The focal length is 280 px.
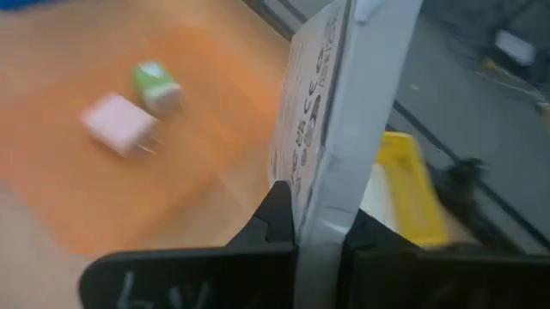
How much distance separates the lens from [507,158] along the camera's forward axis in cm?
188.6

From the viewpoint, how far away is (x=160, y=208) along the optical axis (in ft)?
0.79

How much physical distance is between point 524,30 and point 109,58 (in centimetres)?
372.8

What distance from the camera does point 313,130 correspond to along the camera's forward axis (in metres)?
0.07

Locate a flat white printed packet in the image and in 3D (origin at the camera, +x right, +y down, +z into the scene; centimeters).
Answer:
(322, 129), at (1.1, -0.6, 6.6)

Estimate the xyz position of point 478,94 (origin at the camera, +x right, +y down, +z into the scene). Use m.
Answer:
(1.579, -0.447, 2.151)

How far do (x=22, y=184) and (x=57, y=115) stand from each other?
6.6cm

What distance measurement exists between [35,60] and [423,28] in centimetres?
274.6

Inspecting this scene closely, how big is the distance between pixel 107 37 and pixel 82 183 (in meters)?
0.17

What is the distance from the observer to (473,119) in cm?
197.5

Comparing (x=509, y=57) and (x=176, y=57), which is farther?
(x=509, y=57)

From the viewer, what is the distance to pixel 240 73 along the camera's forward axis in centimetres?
33.5

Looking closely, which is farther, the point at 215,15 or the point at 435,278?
the point at 215,15

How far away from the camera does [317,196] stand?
6.7 cm

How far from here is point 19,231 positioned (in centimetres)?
20.4

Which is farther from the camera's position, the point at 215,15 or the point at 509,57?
the point at 509,57

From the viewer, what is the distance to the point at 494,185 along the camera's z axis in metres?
1.71

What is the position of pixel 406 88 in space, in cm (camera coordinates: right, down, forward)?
(89.8, -43.4, 190.1)
